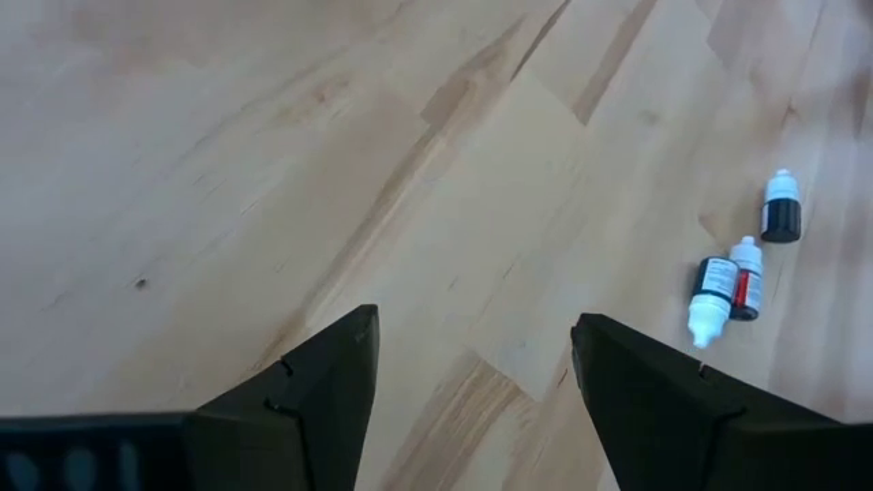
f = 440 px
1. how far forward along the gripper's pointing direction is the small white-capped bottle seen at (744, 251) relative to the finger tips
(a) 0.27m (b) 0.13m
(b)
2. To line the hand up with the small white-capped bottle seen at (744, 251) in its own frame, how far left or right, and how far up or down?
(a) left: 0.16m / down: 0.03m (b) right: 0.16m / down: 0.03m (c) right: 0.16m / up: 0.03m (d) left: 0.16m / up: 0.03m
(b)
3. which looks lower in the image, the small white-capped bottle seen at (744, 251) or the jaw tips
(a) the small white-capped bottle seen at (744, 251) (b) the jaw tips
(b)
